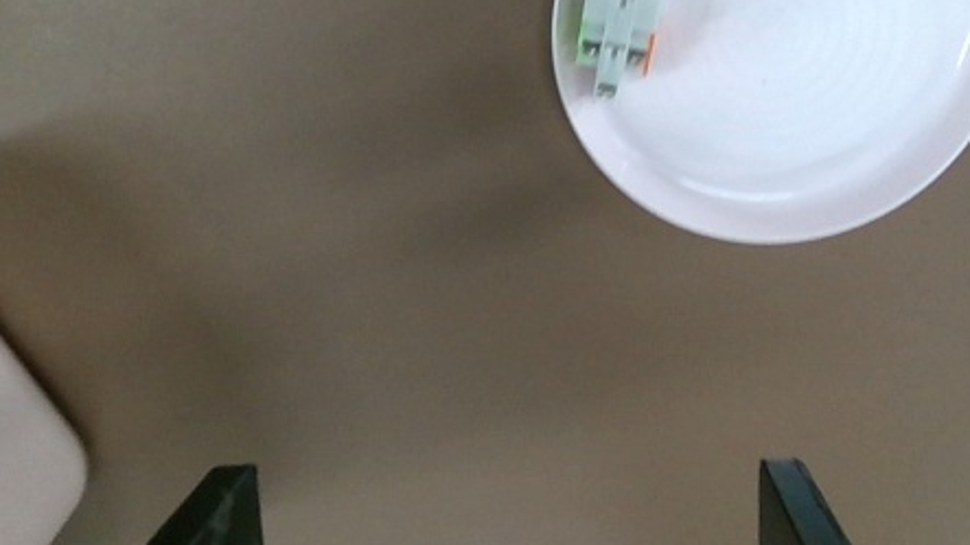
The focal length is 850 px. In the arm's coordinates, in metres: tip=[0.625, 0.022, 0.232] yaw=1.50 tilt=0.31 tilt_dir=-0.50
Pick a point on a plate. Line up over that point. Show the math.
Plate: pixel (830, 62)
Going straight down, the gripper lands at: (602, 109)
Gap right in the picture ≈ 0.097 m
Gap up in the picture ≈ 0.020 m
Picture right, in the arm's axes = (cos(yaw), sin(yaw)) = (cos(1.50), sin(1.50)) = (0.071, 0.997)
Picture up, in the arm's axes = (-sin(yaw), cos(yaw)) = (-0.997, 0.071)
Move = gap right * picture right + gap up * picture up = 0.097 * (0.071, 0.997) + 0.020 * (-0.997, 0.071) = (-0.013, 0.098) m
Target = tip + move = (0.625, 0.022) + (-0.013, 0.098) = (0.612, 0.120) m
Length of the move = sqrt((-0.013)^2 + 0.098^2) = 0.099 m
Lined up already (within 0.02 m)? 0.099 >= 0.02, so no
